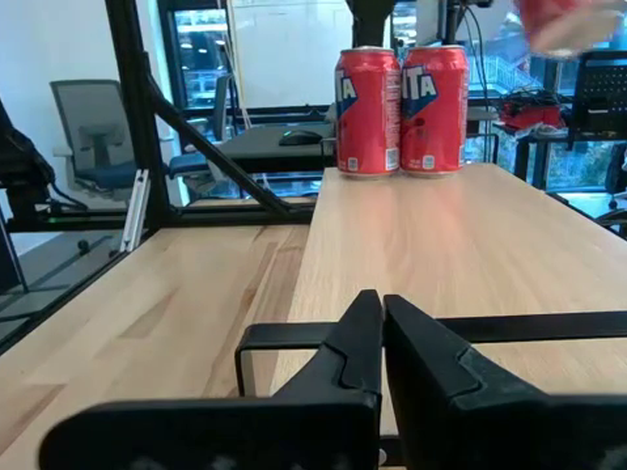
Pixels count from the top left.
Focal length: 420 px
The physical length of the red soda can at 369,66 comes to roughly 0.119 m.
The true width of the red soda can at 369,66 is 0.060 m.
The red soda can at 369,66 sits 0.385 m from the camera.
